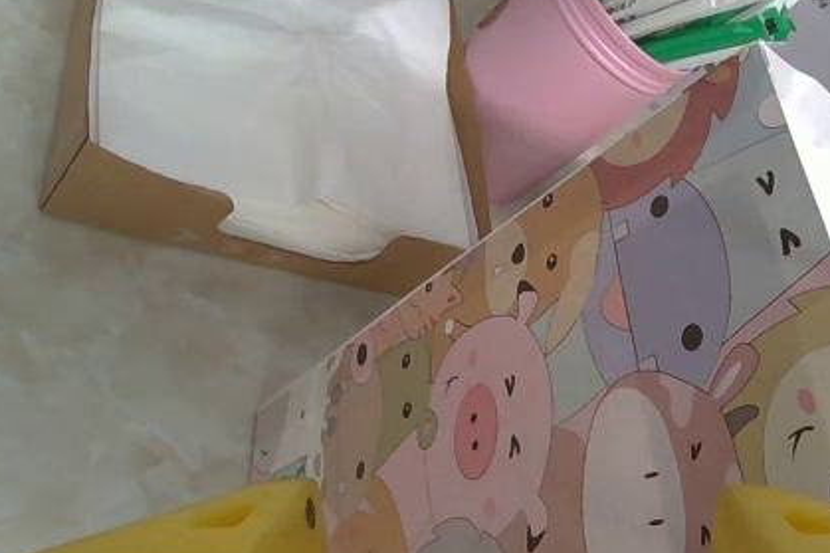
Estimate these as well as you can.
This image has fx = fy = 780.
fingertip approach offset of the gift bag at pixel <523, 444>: 87 millimeters.
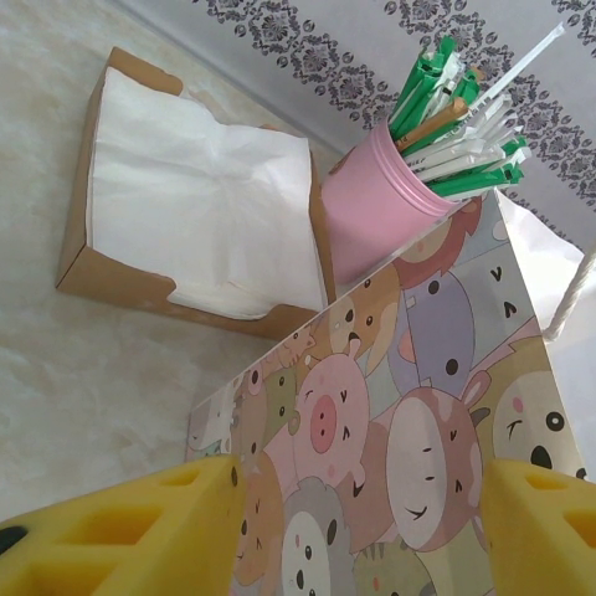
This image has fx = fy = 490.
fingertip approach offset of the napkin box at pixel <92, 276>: 222 millimeters.
